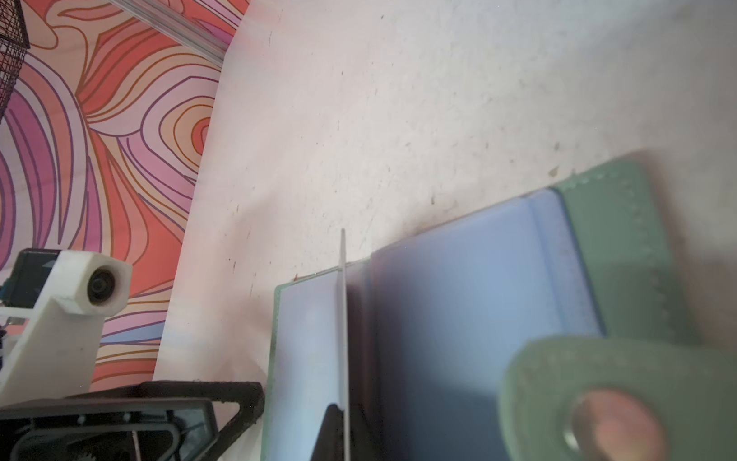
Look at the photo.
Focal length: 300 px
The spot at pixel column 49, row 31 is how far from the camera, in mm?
490 mm

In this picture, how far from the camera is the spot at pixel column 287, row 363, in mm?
141 mm

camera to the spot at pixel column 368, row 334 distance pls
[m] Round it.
0.11 m

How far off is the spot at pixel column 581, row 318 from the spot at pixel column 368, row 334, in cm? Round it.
7 cm

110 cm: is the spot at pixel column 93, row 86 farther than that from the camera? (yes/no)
no

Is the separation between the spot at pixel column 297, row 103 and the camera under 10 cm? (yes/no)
no

